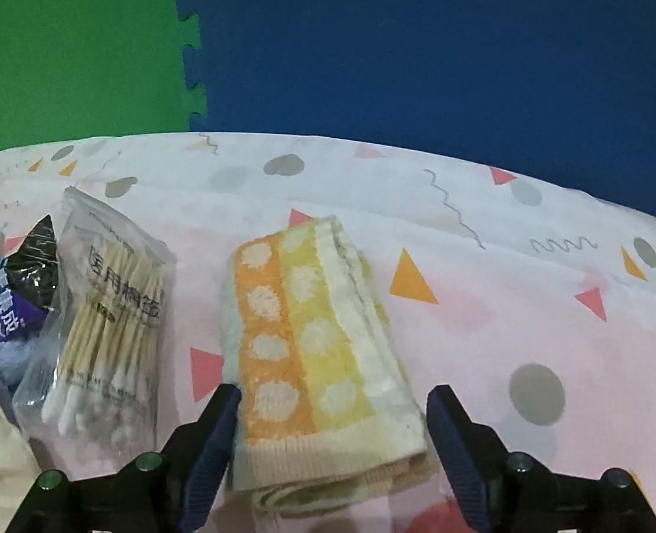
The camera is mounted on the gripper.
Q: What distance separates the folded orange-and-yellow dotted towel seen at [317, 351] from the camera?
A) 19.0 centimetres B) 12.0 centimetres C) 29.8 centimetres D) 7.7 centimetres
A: B
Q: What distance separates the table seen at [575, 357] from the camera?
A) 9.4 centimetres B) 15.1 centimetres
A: B
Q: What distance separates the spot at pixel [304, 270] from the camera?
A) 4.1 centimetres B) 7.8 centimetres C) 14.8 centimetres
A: C
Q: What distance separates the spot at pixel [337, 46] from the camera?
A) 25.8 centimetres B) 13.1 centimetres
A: A
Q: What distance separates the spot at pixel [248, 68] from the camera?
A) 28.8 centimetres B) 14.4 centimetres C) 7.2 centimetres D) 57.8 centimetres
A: A
